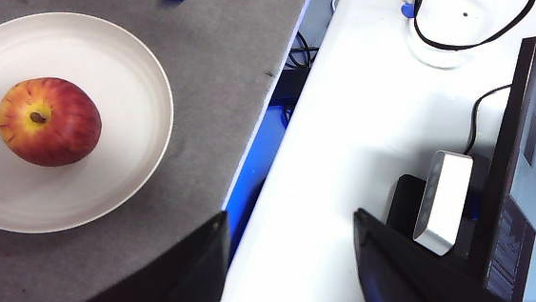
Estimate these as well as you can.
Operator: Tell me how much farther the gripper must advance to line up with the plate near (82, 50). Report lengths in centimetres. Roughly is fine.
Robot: 30 cm.
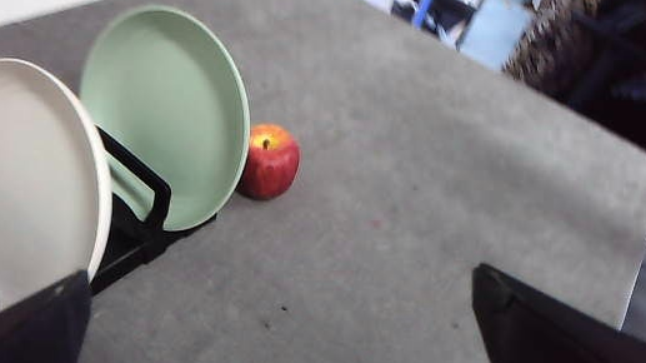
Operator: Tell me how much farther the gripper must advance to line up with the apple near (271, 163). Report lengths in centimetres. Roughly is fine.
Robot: 43 cm.
